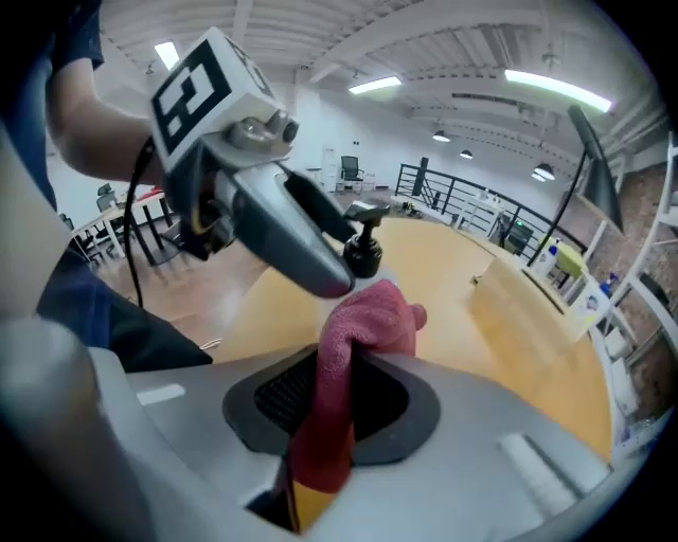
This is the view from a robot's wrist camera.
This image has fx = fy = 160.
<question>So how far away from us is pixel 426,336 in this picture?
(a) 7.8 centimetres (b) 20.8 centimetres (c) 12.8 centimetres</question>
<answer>b</answer>
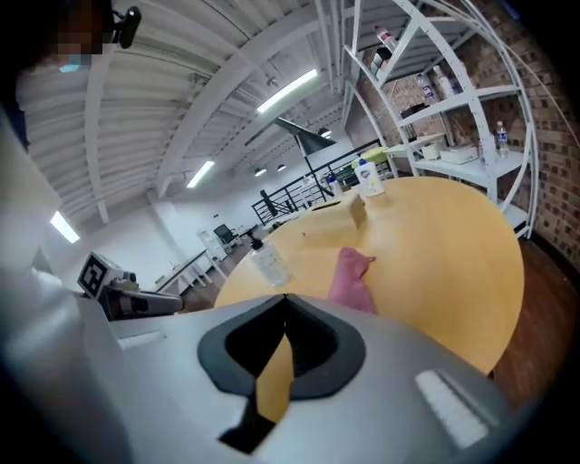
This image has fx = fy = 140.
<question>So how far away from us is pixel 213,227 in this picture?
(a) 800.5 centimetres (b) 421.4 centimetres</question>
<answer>b</answer>
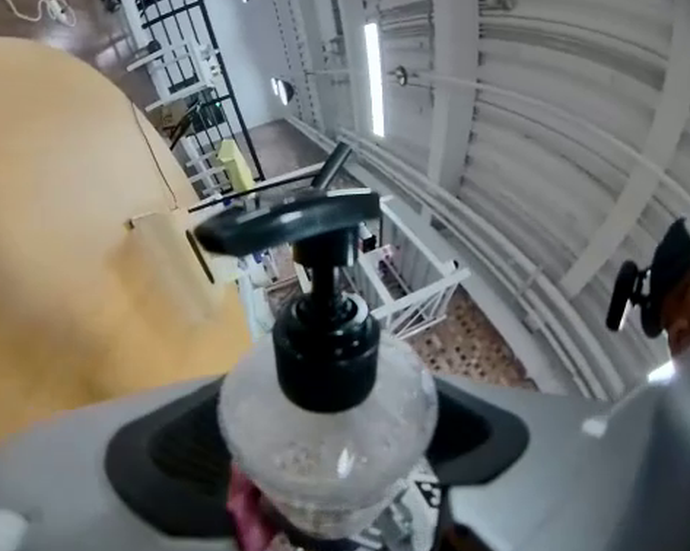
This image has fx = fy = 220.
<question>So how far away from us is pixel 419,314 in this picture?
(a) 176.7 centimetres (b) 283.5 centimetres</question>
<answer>a</answer>
